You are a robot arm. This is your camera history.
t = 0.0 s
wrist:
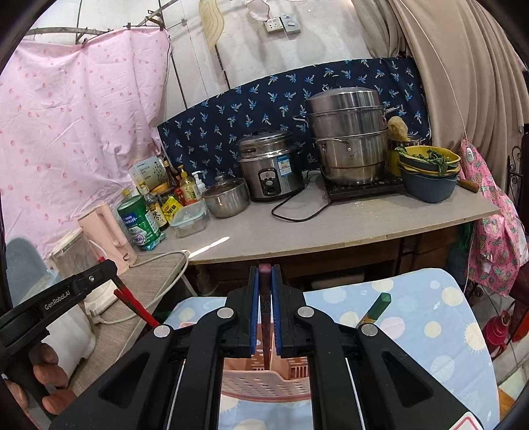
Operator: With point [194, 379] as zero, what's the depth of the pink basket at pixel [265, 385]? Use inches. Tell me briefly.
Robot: Something like 6 in.
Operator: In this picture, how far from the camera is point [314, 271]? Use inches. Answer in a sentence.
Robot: It's about 26 in away.
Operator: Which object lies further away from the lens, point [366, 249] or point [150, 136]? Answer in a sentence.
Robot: That would be point [150, 136].
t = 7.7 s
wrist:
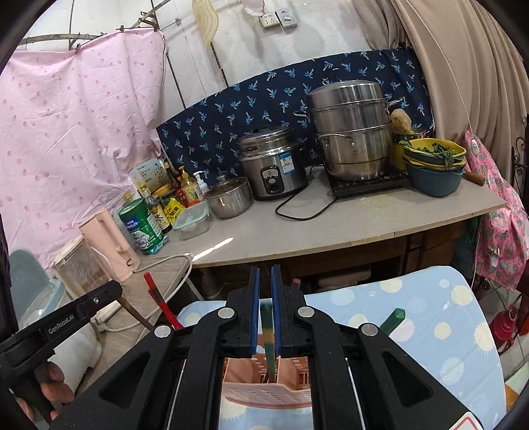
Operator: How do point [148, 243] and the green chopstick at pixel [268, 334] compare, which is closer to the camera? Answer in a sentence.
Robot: The green chopstick at pixel [268, 334] sits closer.
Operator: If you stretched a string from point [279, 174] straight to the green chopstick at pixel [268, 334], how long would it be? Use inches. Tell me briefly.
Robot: Roughly 26 in in a straight line.
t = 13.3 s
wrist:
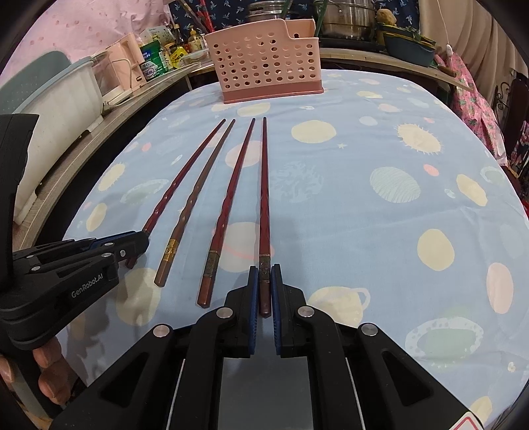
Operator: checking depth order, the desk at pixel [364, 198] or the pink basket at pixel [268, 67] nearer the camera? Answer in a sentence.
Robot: I'd say the desk.
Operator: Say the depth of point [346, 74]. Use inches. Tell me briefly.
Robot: Around 15 in.
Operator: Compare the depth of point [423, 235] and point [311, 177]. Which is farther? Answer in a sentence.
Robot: I'd go with point [311, 177].
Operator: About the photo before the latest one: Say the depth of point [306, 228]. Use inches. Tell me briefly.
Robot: 22 in from the camera.
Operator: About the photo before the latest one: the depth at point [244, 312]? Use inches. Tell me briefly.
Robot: Looks like 3 in.
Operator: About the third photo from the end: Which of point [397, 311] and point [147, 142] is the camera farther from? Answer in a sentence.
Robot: Point [147, 142] is deeper.
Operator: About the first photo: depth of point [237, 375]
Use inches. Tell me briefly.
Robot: Roughly 7 in.
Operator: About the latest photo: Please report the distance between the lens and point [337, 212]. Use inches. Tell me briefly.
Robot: Looks like 6 in.
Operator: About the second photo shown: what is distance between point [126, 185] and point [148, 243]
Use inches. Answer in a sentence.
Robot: I'd say 14 in.
